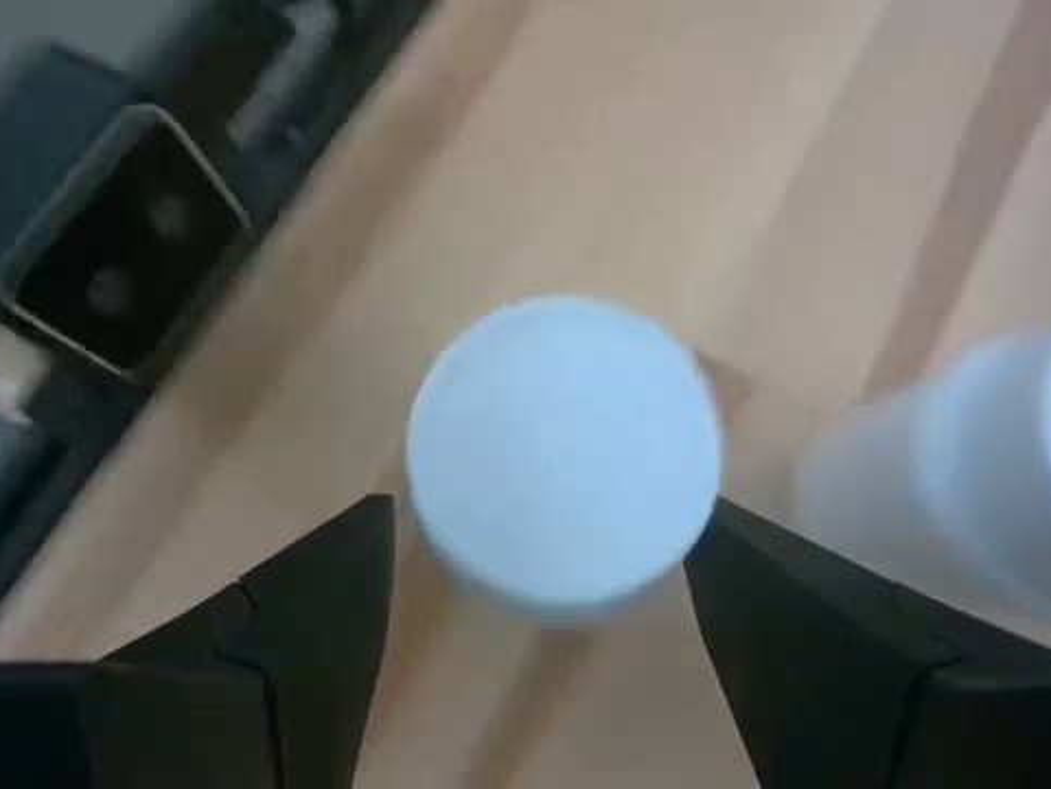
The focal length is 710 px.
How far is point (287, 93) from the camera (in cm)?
17.1
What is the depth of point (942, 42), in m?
0.17
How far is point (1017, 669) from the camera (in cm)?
5.7
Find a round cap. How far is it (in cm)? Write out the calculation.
Position in the image: (566, 419)
Edge pixels: (426, 384), (704, 523)
Size in pixels = √((704 - 426)² + (523 - 384)²) = 311 px
Physical size ≈ 3.8 cm
Depth = focal length · physical size / size in pixels = 710 · 3.8 / 311 = 8.7 cm
